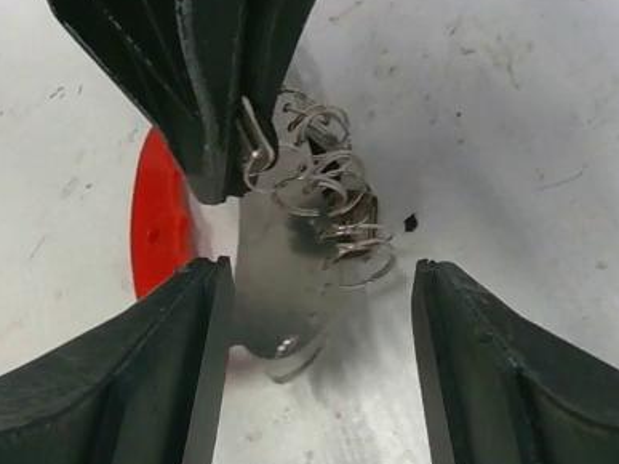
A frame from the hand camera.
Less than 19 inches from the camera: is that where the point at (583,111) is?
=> yes
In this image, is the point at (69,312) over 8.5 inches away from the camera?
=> yes
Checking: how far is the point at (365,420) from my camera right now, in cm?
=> ~21.8 centimetres
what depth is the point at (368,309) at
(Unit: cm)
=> ~23.2 centimetres
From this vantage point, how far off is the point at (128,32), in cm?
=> ~18.5 centimetres
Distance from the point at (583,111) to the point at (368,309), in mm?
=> ~97 millimetres
